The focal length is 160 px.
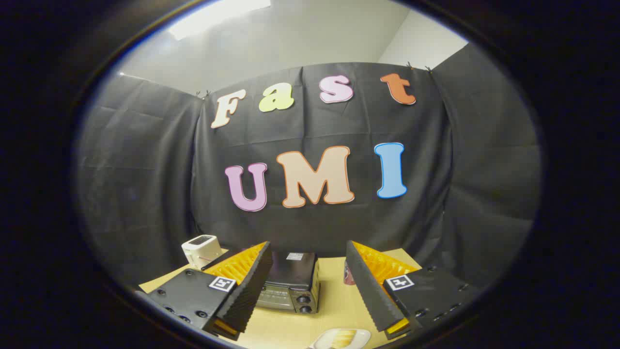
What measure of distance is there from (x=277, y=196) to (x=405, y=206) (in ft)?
2.12

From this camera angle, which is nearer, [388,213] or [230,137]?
[388,213]

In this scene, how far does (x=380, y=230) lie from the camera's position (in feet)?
2.35

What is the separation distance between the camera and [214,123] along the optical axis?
88.8cm

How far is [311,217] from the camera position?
75.9 cm

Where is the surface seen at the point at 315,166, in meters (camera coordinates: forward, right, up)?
(0.744, 0.007, 0.077)

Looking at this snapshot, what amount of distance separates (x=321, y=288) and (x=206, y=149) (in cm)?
113.9

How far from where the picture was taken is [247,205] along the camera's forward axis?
828mm

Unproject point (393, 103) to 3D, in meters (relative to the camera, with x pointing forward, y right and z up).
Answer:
(0.682, 0.425, 0.475)

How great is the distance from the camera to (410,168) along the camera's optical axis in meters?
0.68

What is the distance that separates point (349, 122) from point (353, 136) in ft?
0.30

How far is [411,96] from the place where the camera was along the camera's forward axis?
657 millimetres

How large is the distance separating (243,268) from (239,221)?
0.88 metres

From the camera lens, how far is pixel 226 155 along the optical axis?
2.806 feet

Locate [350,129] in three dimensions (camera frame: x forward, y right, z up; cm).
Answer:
(72.1, 17.6, 28.5)

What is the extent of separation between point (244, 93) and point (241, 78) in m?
0.25

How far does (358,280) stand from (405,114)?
88.1 centimetres

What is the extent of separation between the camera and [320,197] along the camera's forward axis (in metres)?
0.75

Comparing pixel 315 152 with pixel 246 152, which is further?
pixel 246 152

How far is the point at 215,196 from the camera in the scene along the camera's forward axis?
0.87 m
